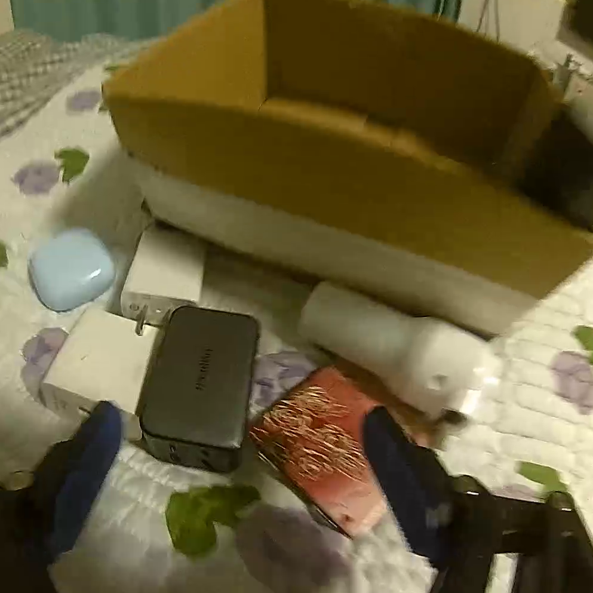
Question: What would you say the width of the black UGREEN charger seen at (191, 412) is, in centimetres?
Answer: About 4.3 cm.

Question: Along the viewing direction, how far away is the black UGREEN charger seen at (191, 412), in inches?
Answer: About 5.5 in.

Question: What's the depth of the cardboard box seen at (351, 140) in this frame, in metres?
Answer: About 0.104 m.

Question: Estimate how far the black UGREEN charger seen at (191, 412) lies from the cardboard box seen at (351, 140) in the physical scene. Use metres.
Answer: About 0.114 m.

